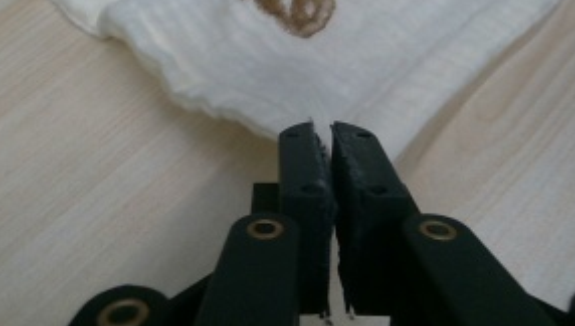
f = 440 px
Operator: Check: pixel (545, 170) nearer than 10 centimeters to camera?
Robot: no
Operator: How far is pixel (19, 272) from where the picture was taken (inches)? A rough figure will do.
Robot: Depth: 5 inches.
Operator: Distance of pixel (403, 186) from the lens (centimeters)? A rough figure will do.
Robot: Roughly 8 centimeters from the viewpoint.
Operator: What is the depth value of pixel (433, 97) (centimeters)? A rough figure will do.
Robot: Depth: 14 centimeters.
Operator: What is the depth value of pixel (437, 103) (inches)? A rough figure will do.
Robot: Estimated at 6 inches.
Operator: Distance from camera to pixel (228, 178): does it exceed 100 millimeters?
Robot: yes
